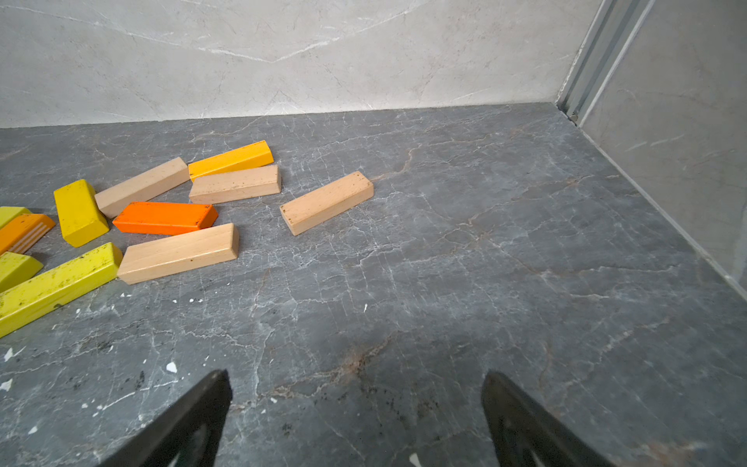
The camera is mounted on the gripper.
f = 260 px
In tool terms, how much left/right and up/down until the tool tip points at the yellow building block at (253, 156), in inches?
Move 4.9 in to the left and 1.1 in up.
With 6 in more along my pointing direction, would I still be short of the yellow building block at (253, 156)?
yes
